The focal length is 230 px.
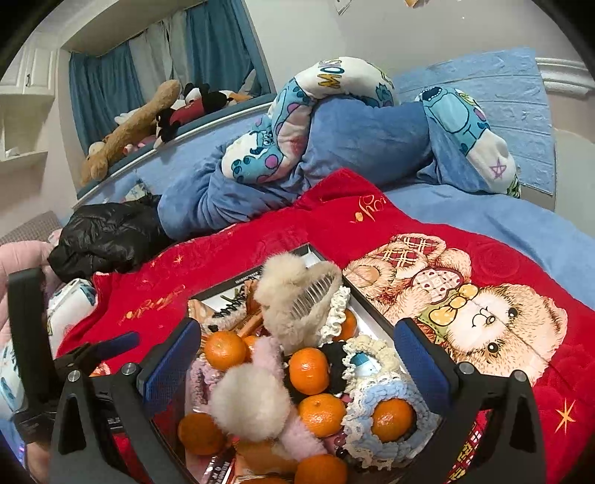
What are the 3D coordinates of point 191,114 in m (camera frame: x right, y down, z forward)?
(-0.567, -0.745, 0.974)

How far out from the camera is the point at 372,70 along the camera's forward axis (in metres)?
0.483

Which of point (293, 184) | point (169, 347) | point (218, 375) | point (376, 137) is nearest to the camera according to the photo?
point (169, 347)

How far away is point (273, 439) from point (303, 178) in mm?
620

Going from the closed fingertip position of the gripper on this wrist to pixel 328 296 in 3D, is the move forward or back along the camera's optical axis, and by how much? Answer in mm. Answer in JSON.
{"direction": "forward", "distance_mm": 76}

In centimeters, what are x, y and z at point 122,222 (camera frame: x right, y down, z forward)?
(-66.6, -11.7, 68.5)

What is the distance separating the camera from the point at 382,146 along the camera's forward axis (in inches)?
18.71

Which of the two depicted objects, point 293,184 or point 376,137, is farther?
point 293,184

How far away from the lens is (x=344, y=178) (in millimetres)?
499

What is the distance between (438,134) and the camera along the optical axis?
432 mm

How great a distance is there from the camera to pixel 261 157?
2.040ft

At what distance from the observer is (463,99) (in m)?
0.360

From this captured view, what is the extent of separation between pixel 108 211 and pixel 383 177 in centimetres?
100.7

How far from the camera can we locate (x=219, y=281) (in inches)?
16.64

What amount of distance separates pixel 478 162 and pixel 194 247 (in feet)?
2.410

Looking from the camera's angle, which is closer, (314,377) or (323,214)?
(314,377)

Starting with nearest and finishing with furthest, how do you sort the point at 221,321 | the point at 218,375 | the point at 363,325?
the point at 218,375, the point at 363,325, the point at 221,321

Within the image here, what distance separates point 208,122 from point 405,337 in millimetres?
1283

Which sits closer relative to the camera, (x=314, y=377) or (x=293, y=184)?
(x=314, y=377)

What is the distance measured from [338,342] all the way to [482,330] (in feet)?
0.462

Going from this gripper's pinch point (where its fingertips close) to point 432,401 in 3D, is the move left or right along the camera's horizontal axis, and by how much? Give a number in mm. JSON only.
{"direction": "right", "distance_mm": 50}

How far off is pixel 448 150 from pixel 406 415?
1.796 feet

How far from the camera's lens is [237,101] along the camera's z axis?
3.498 ft

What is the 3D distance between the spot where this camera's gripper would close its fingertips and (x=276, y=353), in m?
0.066

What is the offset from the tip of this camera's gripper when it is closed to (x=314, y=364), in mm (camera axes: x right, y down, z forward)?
(12, 44, 22)

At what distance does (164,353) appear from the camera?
0.241 feet

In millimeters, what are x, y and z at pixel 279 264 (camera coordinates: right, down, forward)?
(-15, 11, 208)
